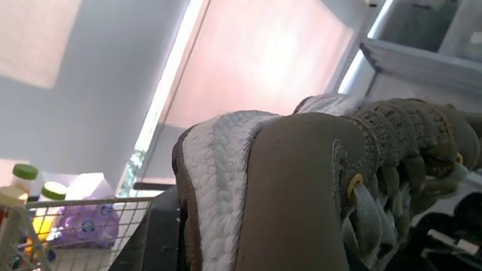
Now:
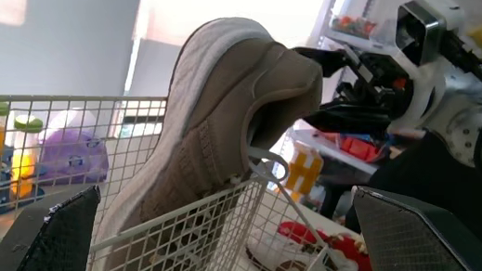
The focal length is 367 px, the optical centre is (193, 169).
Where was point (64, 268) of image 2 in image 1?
on the gripper
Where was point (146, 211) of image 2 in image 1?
out of view
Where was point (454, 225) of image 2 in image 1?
on the gripper
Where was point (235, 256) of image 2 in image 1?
out of view
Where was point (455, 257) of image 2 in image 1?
on the gripper
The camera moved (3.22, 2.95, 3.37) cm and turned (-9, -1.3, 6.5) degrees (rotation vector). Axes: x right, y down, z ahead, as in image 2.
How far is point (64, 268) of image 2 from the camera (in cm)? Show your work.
In image 1: it moves with the camera, so can't triangulate
Depth by eye ~ 7.6 cm
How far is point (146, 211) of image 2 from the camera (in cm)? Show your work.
In image 1: out of view, so can't triangulate
Depth by eye ~ 26.7 cm
